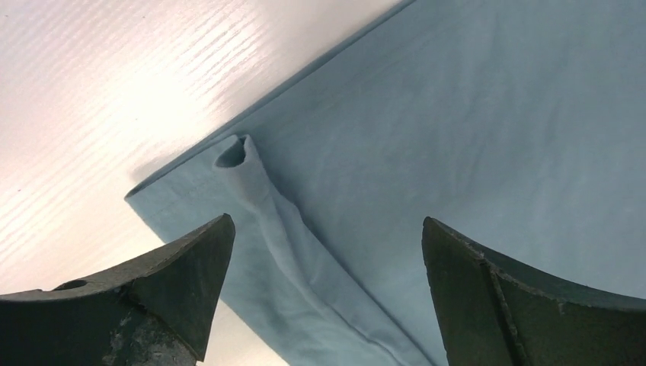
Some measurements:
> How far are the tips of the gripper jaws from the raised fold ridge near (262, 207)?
3.1 inches
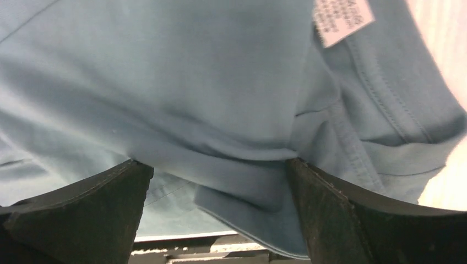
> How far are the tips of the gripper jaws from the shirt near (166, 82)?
2.3 inches
